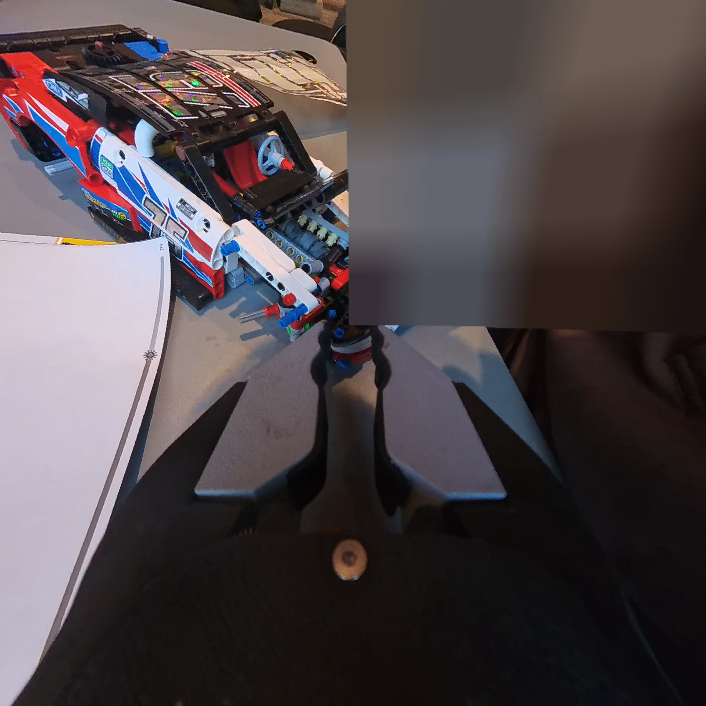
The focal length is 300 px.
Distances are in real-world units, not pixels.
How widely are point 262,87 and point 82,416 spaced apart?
10.81 inches

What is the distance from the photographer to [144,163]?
157mm

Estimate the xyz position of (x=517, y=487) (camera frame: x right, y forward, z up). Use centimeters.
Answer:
(3.6, 6.5, -2.9)

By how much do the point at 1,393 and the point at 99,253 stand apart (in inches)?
3.51

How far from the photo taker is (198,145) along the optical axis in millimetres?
148

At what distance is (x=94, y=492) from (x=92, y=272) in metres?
0.123

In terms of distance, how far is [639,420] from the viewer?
152mm

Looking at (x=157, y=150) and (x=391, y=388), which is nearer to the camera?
(x=391, y=388)

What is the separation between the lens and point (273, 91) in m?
0.252

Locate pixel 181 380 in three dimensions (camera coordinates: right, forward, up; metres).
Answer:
(-0.091, 0.157, -0.014)

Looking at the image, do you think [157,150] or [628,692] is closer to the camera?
[628,692]

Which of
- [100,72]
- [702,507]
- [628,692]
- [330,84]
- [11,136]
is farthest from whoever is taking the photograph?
[330,84]

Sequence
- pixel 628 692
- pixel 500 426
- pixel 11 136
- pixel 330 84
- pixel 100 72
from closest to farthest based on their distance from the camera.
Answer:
1. pixel 628 692
2. pixel 500 426
3. pixel 100 72
4. pixel 11 136
5. pixel 330 84

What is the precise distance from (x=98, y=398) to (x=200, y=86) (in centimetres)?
17.6

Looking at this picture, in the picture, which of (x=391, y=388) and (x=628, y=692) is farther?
(x=391, y=388)

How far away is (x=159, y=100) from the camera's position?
0.492 ft

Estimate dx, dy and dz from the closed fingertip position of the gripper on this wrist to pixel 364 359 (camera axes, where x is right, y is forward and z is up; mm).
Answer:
(7, 23, -19)

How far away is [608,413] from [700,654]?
113mm

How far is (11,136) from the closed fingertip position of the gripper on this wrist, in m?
0.273

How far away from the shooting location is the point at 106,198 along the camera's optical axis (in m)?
0.172

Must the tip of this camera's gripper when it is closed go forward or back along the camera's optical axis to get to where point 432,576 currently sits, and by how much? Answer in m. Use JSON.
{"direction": "back", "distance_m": 0.104}

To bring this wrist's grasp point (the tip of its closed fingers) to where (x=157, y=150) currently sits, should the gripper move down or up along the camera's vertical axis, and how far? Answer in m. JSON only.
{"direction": "up", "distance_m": 0.097}

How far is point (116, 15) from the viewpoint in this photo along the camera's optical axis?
309 millimetres

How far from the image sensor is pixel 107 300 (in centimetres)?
16.5

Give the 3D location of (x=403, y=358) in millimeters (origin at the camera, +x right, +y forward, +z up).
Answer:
(18, 105, -2)

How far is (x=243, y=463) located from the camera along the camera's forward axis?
0.070 metres

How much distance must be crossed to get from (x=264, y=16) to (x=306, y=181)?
52.57 inches
